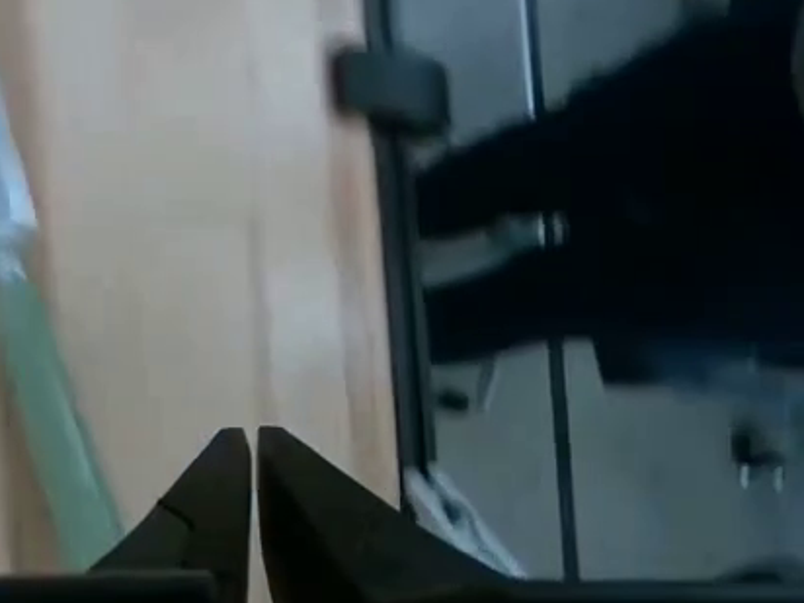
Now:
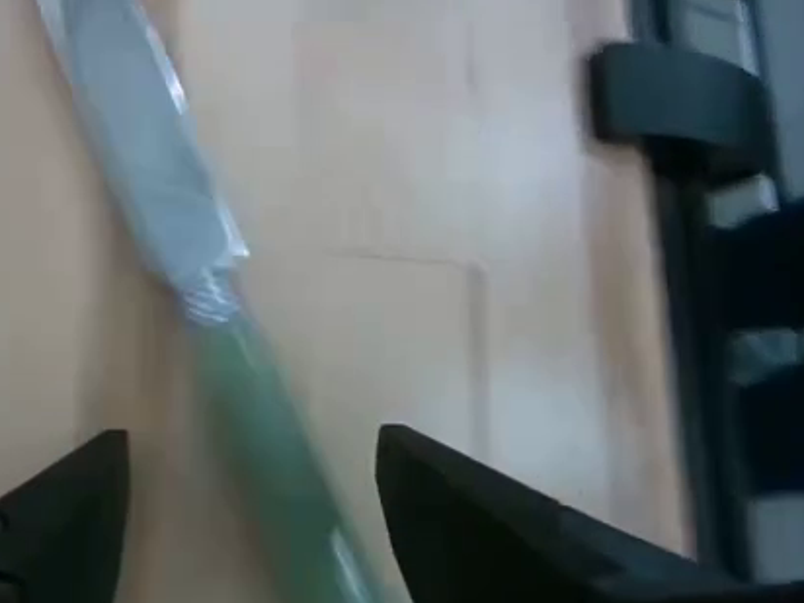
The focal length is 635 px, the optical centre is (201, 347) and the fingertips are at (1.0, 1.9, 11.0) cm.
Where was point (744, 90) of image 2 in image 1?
[434, 74]
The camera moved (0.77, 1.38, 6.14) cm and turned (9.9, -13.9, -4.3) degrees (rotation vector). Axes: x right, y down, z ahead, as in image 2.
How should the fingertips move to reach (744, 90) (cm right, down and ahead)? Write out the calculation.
Same point in image 1: (434, 74)
Lens distortion: small
Without the rotation = (434, 74) rotated by (-9.9, 13.9, 4.3) degrees = (628, 195)
Shift in x = 628 - 744 = -116 px
Pixels from centre = 628 - 201 = 427 px
Depth = (focal length * move right - pixels from centre * move ahead) / shift = (635 * 0.77 - 427 * 6.14) / (-116) = (488.95 - 2621.78) / (-116) = -2132.83 / (-116) = 18.4 cm
Right of the camera: about 16.0 cm
Down from the camera: about -7.6 cm
From the fingertips = (right, down, depth) - fingertips = (16.0, -7.6, 18.4) - (1.0, 1.9, 11.0) = (15.0, -9.5, 7.4) cm
Between the fingers? no
